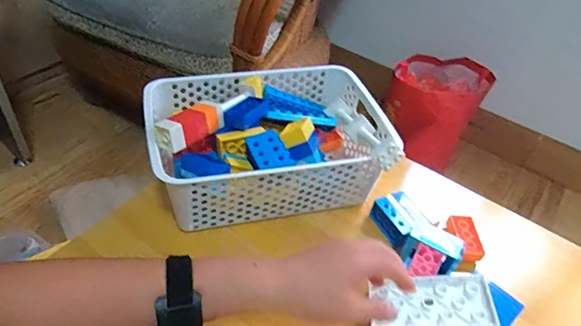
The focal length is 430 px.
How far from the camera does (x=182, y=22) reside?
109.6 centimetres

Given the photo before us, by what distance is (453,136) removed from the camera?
1.35 meters

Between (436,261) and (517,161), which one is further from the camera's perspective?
(517,161)

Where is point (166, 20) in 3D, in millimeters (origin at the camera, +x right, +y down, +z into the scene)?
(-313, -358, 1086)

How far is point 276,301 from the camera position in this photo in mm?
371

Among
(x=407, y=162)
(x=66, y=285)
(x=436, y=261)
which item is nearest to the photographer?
(x=66, y=285)

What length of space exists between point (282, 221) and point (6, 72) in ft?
4.24

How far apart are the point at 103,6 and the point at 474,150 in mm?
1269

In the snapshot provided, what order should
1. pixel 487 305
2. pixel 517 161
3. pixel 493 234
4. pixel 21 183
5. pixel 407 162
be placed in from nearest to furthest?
pixel 487 305 < pixel 493 234 < pixel 407 162 < pixel 21 183 < pixel 517 161

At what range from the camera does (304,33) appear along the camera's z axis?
131.9 centimetres

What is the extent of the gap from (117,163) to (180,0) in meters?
0.52

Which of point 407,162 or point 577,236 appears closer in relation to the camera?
point 407,162

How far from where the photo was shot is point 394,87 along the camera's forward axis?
138.0 cm

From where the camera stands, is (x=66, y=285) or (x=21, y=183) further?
(x=21, y=183)

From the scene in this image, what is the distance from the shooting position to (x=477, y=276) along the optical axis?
503mm

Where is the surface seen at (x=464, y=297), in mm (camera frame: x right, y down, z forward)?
(190, 148, 482)

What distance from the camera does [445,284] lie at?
497 mm

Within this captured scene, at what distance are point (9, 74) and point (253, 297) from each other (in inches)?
56.60

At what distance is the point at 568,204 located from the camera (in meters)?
1.42

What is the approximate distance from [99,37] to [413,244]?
39.21 inches

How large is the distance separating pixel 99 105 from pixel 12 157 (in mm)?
360

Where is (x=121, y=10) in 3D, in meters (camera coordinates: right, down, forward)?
(-0.448, -0.405, 1.141)

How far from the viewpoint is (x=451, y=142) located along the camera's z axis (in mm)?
1358
